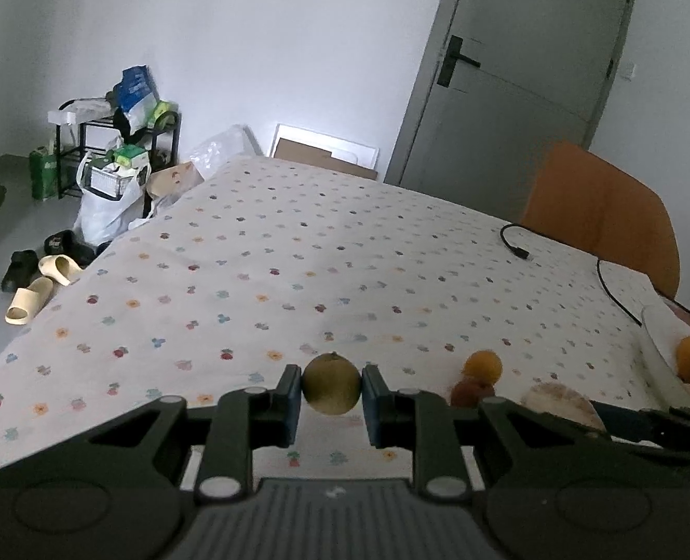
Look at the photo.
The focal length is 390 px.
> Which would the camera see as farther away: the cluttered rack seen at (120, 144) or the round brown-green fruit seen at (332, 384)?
The cluttered rack.
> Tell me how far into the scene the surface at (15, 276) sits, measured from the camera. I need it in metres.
0.997 m.
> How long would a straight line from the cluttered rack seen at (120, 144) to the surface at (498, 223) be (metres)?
1.594 m.
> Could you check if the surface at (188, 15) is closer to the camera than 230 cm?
Yep.
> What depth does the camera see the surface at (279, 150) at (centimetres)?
158.1 cm.
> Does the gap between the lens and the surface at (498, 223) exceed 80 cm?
Nope.
